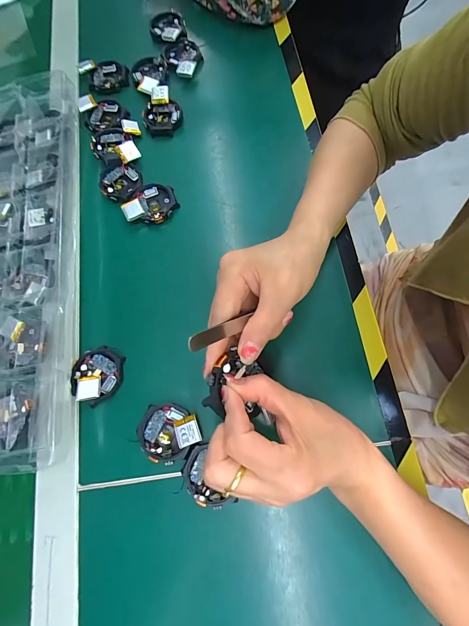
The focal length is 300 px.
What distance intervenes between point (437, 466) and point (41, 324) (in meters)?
0.512

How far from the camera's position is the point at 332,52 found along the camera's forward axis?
0.571m

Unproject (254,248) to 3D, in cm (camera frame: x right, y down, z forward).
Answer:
(1.4, -4.7, 22.2)

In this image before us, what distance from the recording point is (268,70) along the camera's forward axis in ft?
1.457

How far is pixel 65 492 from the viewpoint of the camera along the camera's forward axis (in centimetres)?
27.4

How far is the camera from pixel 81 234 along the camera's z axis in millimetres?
349

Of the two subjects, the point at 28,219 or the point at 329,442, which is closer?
the point at 329,442

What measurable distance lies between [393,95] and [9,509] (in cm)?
50.9

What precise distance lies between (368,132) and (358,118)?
2.0cm

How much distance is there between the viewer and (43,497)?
0.274m

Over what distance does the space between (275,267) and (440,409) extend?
0.935 ft

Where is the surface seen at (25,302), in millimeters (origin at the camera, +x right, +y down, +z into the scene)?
(-215, -10, 311)

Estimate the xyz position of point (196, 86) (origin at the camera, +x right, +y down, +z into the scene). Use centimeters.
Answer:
(-5.3, -31.2, 41.8)

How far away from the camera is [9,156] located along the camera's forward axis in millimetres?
376

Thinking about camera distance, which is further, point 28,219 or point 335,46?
point 335,46

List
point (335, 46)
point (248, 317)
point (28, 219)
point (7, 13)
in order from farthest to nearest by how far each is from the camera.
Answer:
point (335, 46) → point (7, 13) → point (28, 219) → point (248, 317)

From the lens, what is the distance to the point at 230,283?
20.7 cm

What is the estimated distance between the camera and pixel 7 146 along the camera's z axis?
0.372 meters

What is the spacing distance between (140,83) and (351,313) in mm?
390

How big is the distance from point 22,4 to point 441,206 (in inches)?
50.88

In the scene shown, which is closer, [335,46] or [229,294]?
[229,294]

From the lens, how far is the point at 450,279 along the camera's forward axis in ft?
0.909

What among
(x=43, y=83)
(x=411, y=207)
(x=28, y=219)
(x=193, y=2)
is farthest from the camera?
(x=411, y=207)
